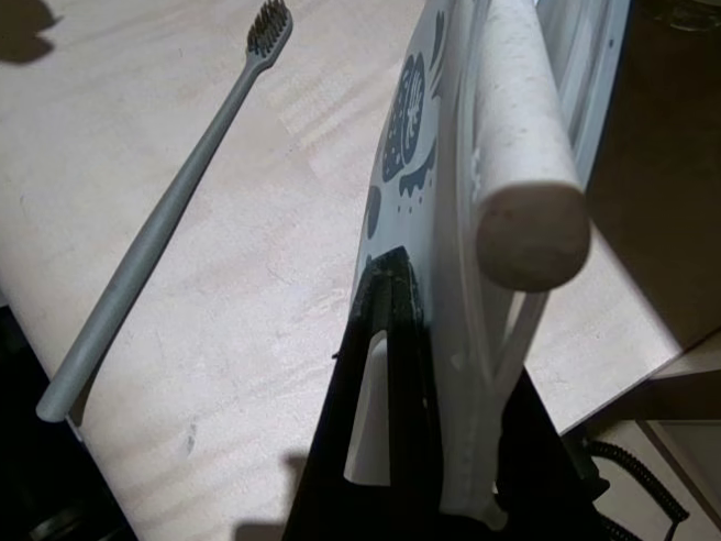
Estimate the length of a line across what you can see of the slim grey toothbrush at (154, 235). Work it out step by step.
Real size: about 17.9 cm
Opposite edges: (50, 421), (285, 4)
Apparent size = sqrt((285 - 50)^2 + (421 - 4)^2) = 479 px
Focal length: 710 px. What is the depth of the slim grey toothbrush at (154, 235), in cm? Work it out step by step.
Depth = focal length * real size / apparent size = 710 * 17.9 / 479 = 26.5 cm
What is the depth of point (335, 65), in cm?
28.3
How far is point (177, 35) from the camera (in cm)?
28.5
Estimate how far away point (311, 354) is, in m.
0.263
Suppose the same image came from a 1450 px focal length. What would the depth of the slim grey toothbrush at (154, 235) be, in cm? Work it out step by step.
Depth = focal length * real size / apparent size = 1450 * 17.9 / 479 = 54.2 cm
